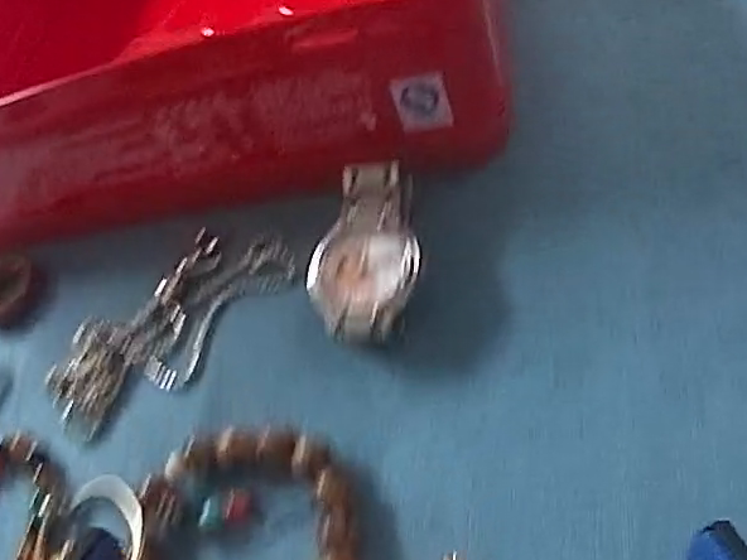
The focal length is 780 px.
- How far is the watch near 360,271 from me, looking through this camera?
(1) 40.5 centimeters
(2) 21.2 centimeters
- 2
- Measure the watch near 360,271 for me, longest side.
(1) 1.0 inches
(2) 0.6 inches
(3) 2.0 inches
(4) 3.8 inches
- 3
